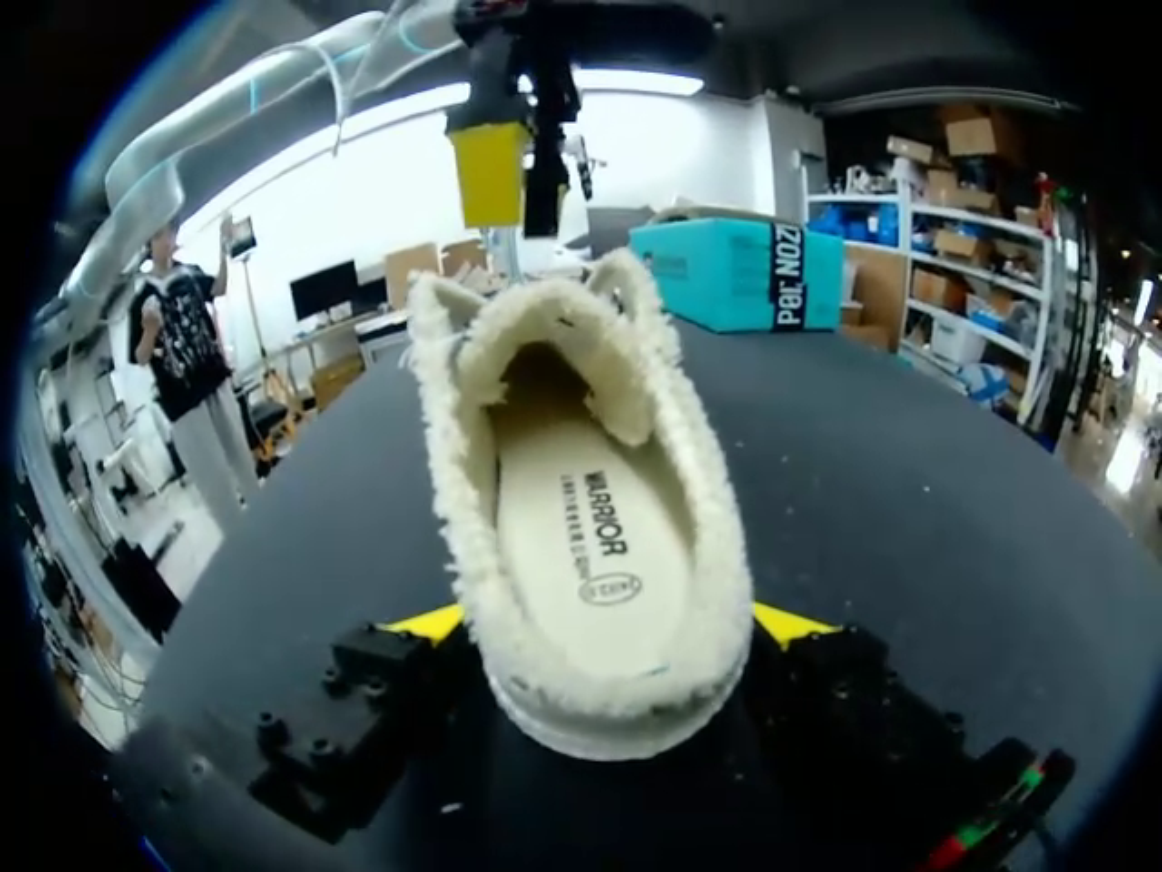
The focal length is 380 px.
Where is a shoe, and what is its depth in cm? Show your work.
Position in the image: (659, 589)
Opposite edges: (445, 539), (726, 468)
Apparent size = sqrt((726 - 445)**2 + (539 - 468)**2) = 290 px
True size ~ 6.9 cm
Distance = focal length * true size / apparent size = 380 * 6.9 / 290 = 9.0 cm
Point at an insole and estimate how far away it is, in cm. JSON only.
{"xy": [571, 536], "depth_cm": 11.4}
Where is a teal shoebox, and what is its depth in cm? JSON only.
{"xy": [732, 273], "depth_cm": 39.8}
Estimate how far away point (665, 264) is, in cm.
53.1
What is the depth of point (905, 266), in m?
1.48
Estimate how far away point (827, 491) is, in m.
0.17
